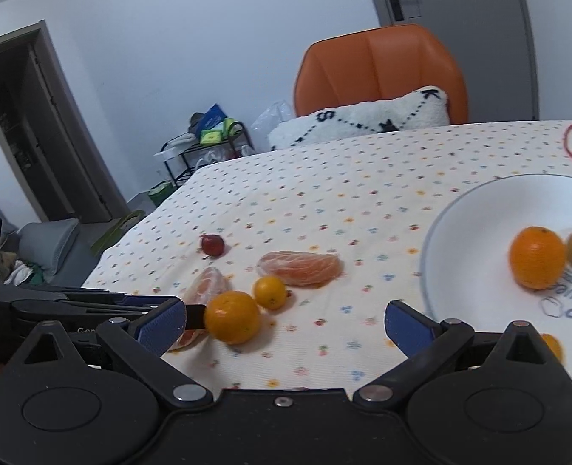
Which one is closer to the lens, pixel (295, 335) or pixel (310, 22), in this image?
pixel (295, 335)
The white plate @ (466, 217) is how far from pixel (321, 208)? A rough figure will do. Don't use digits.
one hundred sixty-six millimetres
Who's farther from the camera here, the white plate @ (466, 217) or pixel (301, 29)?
pixel (301, 29)
